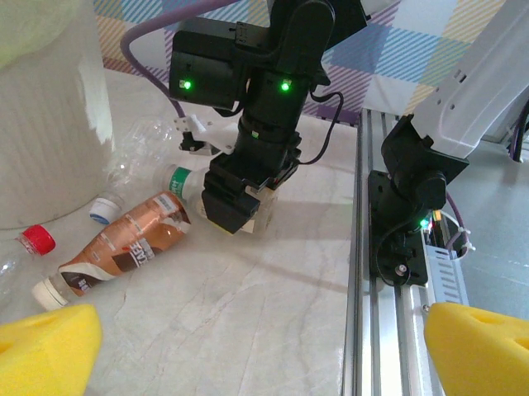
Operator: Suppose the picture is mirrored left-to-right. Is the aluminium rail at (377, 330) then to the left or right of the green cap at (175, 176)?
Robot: left
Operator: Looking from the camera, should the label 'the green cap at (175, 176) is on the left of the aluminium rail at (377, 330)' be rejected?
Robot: no
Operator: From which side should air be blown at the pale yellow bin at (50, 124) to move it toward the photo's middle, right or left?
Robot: left
